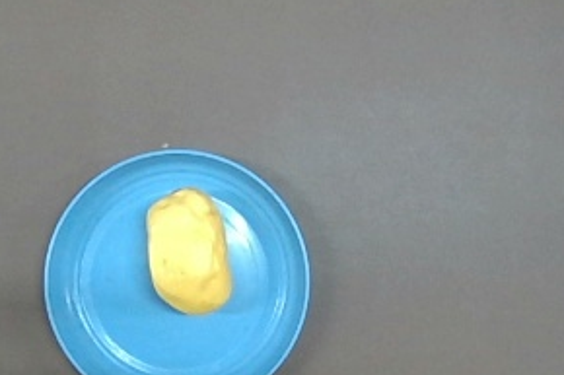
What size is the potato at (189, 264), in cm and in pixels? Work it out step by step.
True size ≈ 8.9 cm
Edges: (179, 191), (196, 313)
Size in the image = √((196 - 179)² + (313 - 191)²) = 123 px
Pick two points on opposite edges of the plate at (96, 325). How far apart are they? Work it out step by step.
True size ≈ 19.9 cm
Edges: (43, 281), (310, 281)
Size in the image = 310 - 43 = 267 px
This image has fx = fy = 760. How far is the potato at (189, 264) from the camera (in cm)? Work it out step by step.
Distance from the camera = focal length · true size / size in the image = 760 · 8.9 / 123 = 55.0 cm
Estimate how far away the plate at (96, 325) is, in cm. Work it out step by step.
Distance from the camera = focal length · true size / size in the image = 760 · 19.9 / 267 = 56.6 cm
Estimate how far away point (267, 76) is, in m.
0.582
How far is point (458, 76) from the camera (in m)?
0.586
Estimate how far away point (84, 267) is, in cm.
56.9
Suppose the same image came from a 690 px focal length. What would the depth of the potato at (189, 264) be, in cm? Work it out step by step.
Distance from the camera = focal length · true size / size in the image = 690 · 8.9 / 123 = 49.9 cm
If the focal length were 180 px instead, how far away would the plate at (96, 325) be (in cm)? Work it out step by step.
Distance from the camera = focal length · true size / size in the image = 180 · 19.9 / 267 = 13.4 cm
